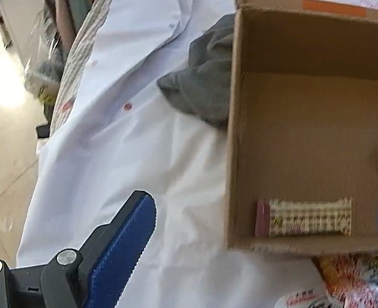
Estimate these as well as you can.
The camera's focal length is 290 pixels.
A straight line from the grey garment at pixel 202,75 to the spot at pixel 268,161 would be 5.2 inches long.
The picture puts the checked snack bar at pixel 305,216 at a depth of 9.8 inches.
Comparing how far the spot at pixel 268,161 and the grey garment at pixel 202,75 are from the camera, the farther is the grey garment at pixel 202,75.
In this image, the depth of the spot at pixel 304,78 is roughly 11.4 inches.
